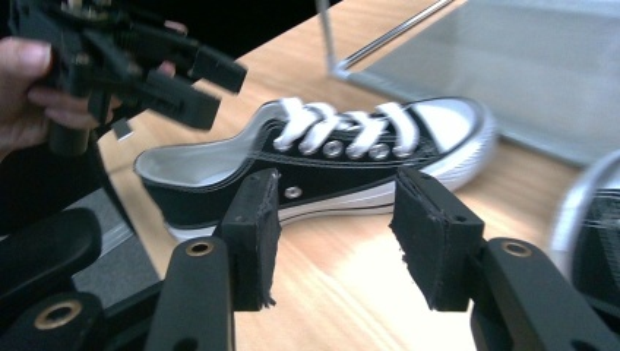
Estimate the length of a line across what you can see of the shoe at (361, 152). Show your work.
True span ≈ 24.4 cm
Opposite edges: (142, 182), (496, 134)
Span in pixels = √((496 − 142)² + (182 − 134)²) = 357 px
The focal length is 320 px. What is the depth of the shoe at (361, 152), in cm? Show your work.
Depth = focal length × true span / span in pixels = 320 × 24.4 / 357 = 21.9 cm
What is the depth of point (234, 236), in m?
0.07
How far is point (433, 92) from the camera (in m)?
0.32
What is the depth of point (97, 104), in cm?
18.7
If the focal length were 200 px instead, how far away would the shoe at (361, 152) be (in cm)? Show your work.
Depth = focal length × true span / span in pixels = 200 × 24.4 / 357 = 13.7 cm
